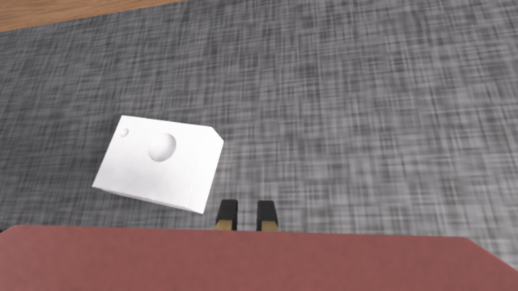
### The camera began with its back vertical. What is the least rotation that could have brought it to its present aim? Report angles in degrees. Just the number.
65

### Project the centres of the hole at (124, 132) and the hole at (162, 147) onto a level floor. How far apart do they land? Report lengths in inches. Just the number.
1.5

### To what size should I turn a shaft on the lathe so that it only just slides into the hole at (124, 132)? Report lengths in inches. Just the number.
0.3

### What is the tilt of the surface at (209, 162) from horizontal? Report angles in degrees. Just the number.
90

